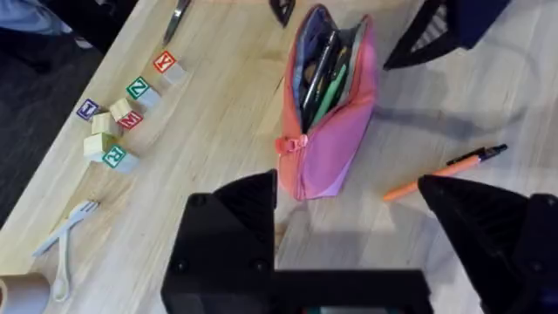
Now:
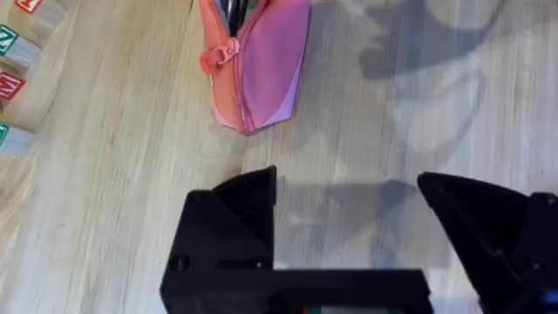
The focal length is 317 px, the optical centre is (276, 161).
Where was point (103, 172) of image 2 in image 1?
[181, 201]
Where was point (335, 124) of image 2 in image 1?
[373, 209]
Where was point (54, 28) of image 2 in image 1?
[173, 83]
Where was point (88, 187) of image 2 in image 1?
[168, 210]
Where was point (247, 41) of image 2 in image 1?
[314, 137]
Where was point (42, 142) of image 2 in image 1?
[143, 167]
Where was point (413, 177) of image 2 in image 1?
[433, 273]
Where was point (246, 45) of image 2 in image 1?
[312, 140]
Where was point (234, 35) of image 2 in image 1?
[305, 132]
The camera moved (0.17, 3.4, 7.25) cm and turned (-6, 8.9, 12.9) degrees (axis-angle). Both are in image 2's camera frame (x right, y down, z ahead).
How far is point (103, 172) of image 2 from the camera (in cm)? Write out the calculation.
In image 1: (181, 201)
Lens distortion: small
With the camera's turn undone = (181, 201) rotated by (6, -8.9, -12.9) degrees = (135, 196)
Parallax in x = 135 − 103 = 32 px
Pixels from centre = 135 − 276 = -141 px
Depth = (focal length × move right − pixels from centre × move ahead) ÷ parallax = (317 × 0.17 − (-141) × 7.25) ÷ 32 = (53.89 − (-1022.25)) ÷ 32 = 1076.14 ÷ 32 = 33.6 cm
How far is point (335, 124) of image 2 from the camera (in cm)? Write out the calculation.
In image 1: (373, 209)
Lens distortion: small
With the camera's turn undone = (373, 209) rotated by (6, -8.9, -12.9) degrees = (325, 158)
Parallax in y = 158 − 124 = 34 px
Pixels from centre = 158 − 161 = -3 px
Depth = (focal length × move down − pixels from centre × move ahead) ÷ parallax = (317 × 3.4 − (-3) × 7.25) ÷ 34 = (1077.8 − (-21.75)) ÷ 34 = 1099.55 ÷ 34 = 32.3 cm
